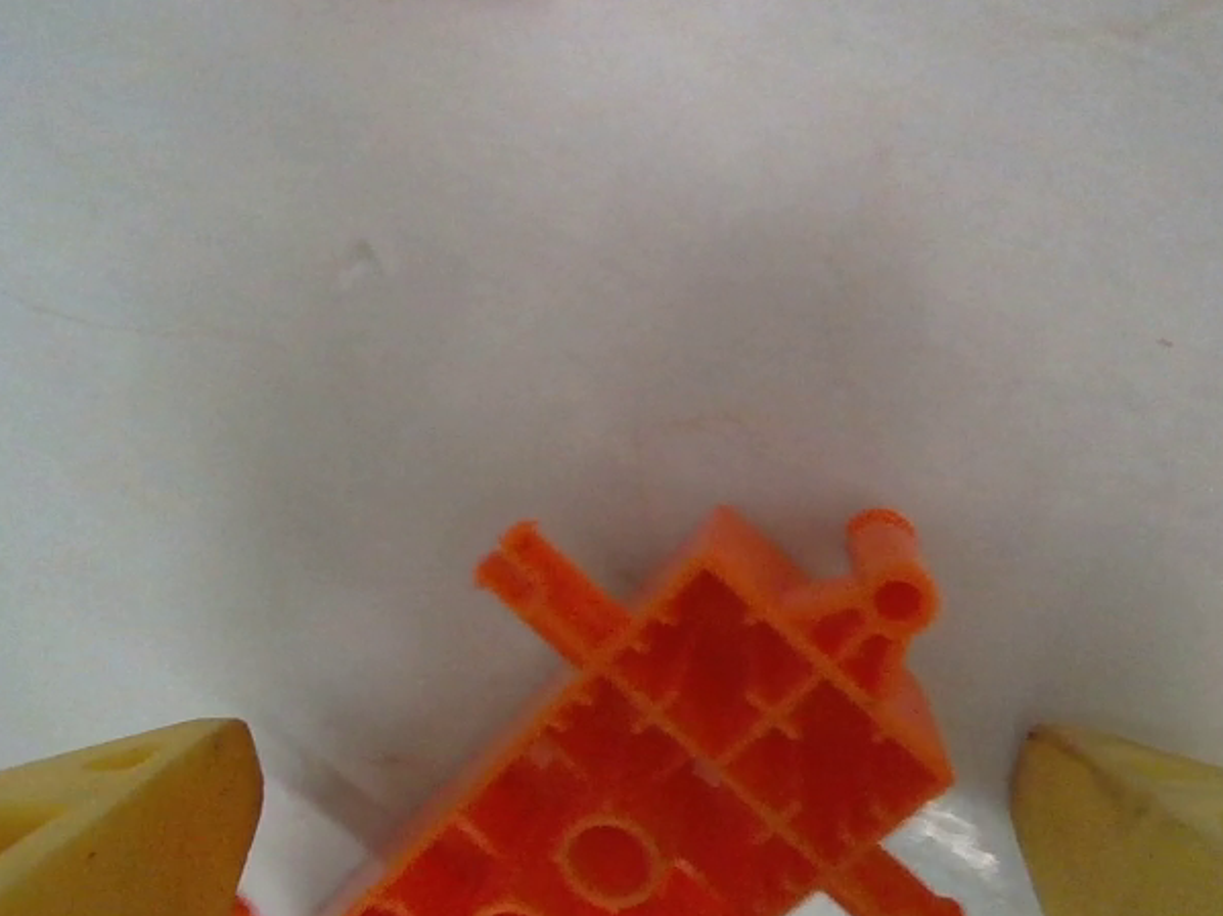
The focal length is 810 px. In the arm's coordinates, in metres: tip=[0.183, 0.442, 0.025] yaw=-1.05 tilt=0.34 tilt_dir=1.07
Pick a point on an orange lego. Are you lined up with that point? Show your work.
Orange lego: at (735, 747)
Going straight down, the gripper lands at: (639, 763)
Error right in the image ≈ 0.012 m
Error up in the image ≈ 0.011 m
Image right, in the arm's axes = (cos(yaw), sin(yaw)) = (cos(-1.05), sin(-1.05)) = (0.498, -0.867)
Image up, in the arm's axes = (-sin(yaw), cos(yaw)) = (0.867, 0.498)
Move = error right × image right + error up × image up = 0.012 × (0.498, -0.867) + 0.011 × (0.867, 0.498) = (0.016, -0.005) m
New position = tip + move = (0.183, 0.442) + (0.016, -0.005) = (0.199, 0.437) m
Distance to move = √(0.016² + (-0.005)²) = 0.017 m
Lined up (within 0.02 m)? 0.017 < 0.02, so yes
